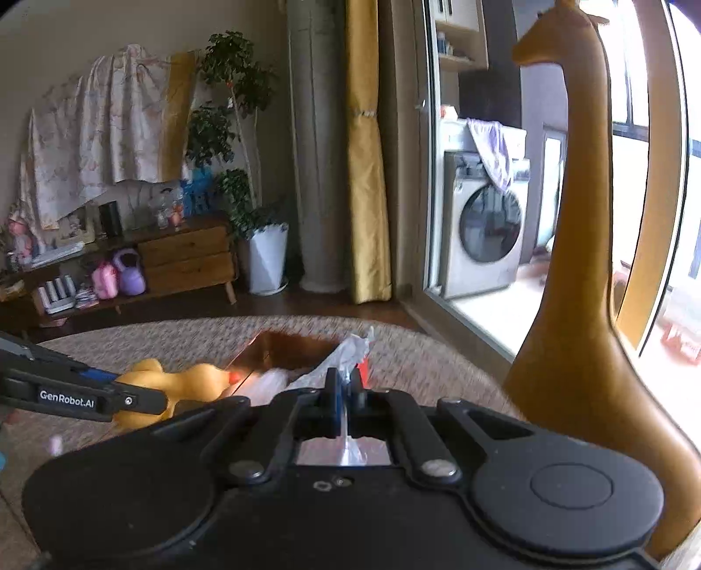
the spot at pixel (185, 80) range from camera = 136.2 centimeters
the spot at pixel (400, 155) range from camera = 136.7 centimeters
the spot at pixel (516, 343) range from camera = 142.4 centimeters
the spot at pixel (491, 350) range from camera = 114.2 centimeters
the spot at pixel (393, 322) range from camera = 154.9 centimeters
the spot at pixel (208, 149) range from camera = 147.7 centimeters
